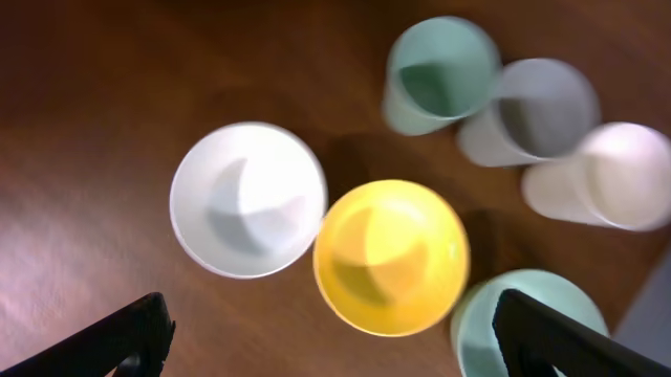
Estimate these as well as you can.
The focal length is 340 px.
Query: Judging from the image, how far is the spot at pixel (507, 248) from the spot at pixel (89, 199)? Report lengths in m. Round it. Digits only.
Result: 0.39
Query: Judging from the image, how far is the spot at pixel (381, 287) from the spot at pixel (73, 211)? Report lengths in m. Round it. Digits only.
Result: 0.28
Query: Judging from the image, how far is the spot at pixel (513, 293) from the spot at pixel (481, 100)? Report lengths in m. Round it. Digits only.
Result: 0.19
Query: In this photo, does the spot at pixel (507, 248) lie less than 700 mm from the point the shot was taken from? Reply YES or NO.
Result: YES.
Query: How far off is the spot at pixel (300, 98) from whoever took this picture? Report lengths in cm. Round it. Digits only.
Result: 32
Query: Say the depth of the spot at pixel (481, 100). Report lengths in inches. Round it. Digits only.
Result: 10
